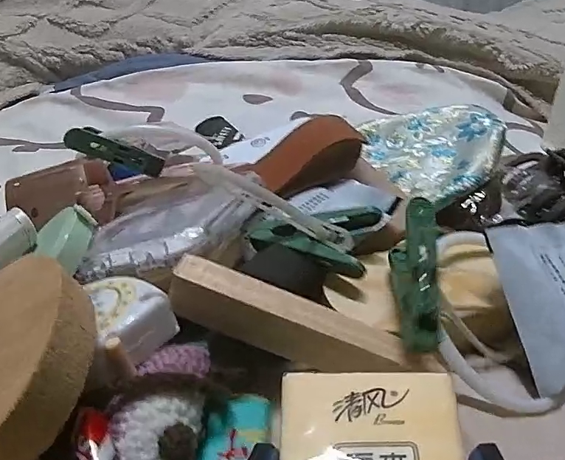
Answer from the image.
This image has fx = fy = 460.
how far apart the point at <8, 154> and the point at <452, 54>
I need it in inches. 16.9 inches.
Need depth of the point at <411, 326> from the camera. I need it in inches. 5.4 inches.
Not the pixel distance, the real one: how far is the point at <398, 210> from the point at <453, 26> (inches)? 14.5 inches.
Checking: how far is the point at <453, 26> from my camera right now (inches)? 17.3 inches.
